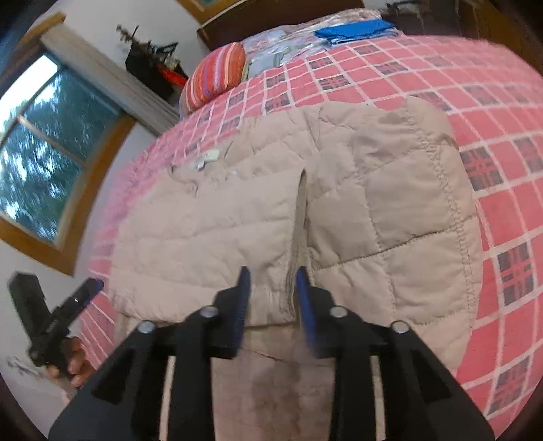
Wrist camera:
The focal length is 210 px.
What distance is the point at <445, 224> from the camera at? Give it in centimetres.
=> 10.6 cm
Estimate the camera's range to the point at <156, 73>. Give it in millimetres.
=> 1497 mm
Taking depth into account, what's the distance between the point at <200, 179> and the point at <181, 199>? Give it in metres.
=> 0.040 m
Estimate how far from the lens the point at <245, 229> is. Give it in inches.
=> 7.0 in
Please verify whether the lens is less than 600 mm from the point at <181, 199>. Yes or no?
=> Yes
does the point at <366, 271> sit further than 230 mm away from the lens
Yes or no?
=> No
